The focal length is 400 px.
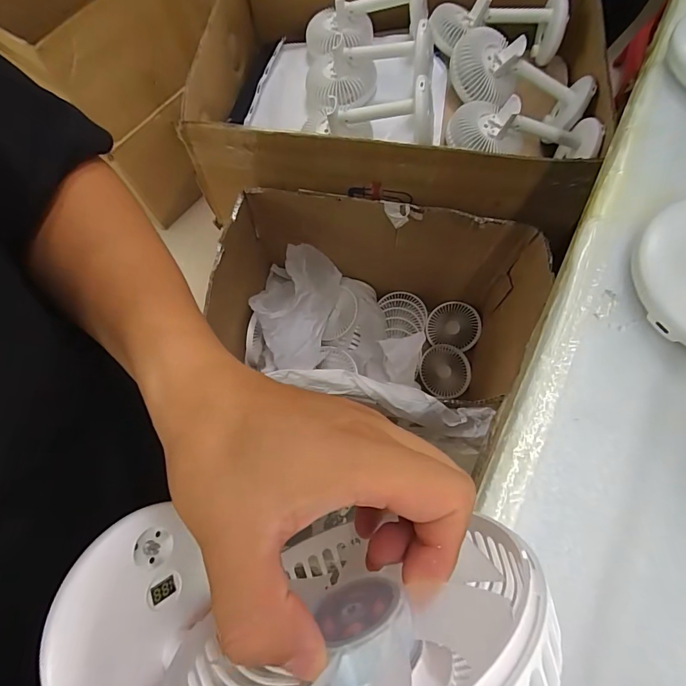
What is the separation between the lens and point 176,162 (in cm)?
109.7

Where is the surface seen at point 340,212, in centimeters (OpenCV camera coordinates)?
(-0.4, -23.6, 72.7)

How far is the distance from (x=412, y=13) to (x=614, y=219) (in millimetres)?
742

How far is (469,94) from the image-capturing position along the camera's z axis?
2.399 feet

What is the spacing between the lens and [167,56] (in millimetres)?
869

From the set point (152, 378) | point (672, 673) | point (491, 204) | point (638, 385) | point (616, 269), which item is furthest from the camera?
point (491, 204)

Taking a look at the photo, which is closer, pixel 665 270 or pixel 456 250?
pixel 665 270

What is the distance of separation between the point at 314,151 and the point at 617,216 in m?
0.50

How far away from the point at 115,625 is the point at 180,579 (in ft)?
0.12

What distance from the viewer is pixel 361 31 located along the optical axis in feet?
2.70

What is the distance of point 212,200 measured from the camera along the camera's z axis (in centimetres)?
77.9

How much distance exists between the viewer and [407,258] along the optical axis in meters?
0.84

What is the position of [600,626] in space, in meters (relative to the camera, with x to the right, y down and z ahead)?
(0.126, 0.139, 0.196)

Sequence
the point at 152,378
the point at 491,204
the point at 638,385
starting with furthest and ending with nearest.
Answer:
1. the point at 491,204
2. the point at 638,385
3. the point at 152,378

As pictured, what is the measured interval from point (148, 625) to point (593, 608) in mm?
228

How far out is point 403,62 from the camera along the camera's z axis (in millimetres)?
707

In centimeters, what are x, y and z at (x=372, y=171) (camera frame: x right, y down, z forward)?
(5.0, -28.5, 66.8)

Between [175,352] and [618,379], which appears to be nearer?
[175,352]

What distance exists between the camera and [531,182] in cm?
63.7

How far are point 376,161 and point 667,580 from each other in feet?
2.04

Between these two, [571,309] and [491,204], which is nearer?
[571,309]

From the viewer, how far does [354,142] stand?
0.63 m

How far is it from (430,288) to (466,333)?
0.531ft
